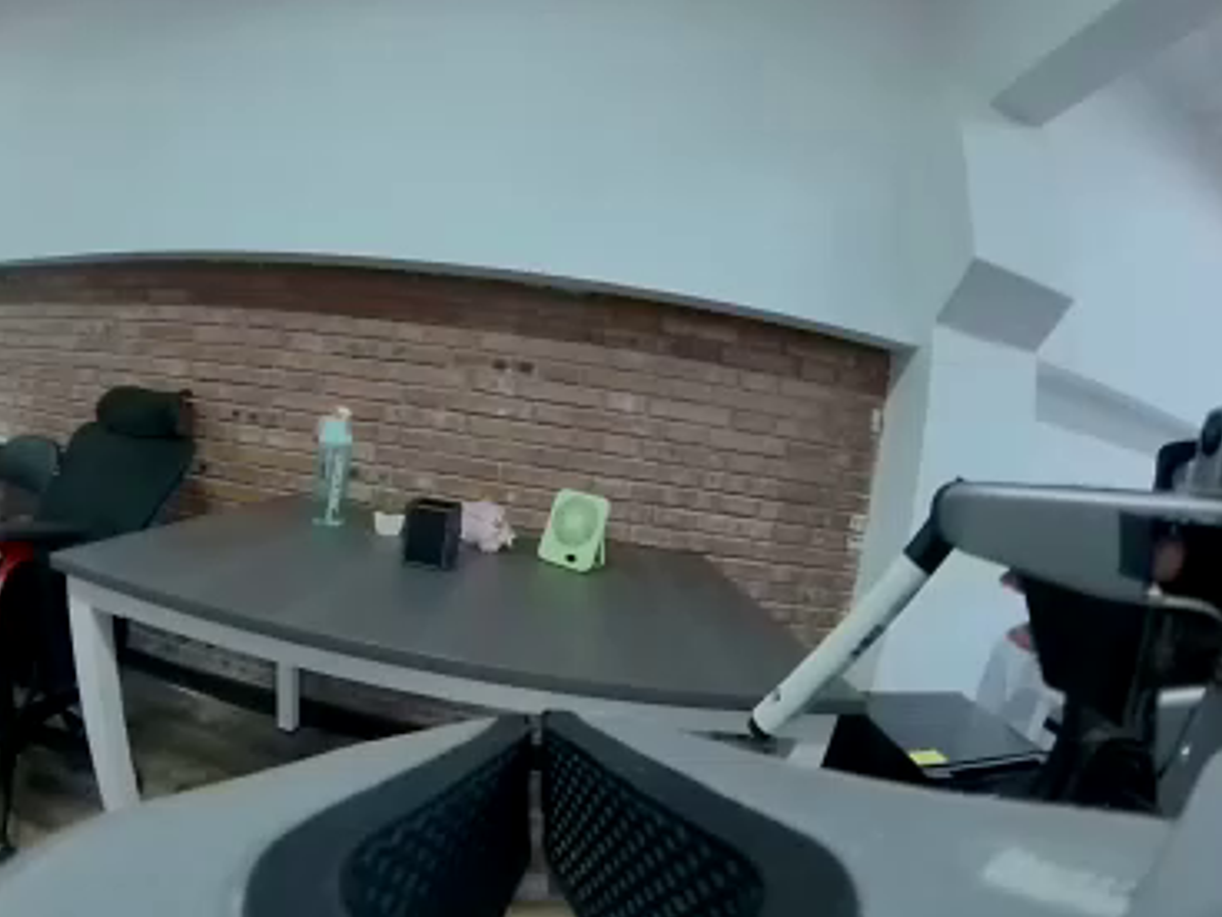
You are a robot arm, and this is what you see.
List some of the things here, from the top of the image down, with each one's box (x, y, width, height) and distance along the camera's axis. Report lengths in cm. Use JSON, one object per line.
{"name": "teal water bottle", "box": [312, 409, 40, 116], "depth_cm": 112.1}
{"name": "green square fan", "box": [538, 488, 73, 83], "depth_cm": 110.1}
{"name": "white table", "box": [56, 498, 804, 313], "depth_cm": 75.9}

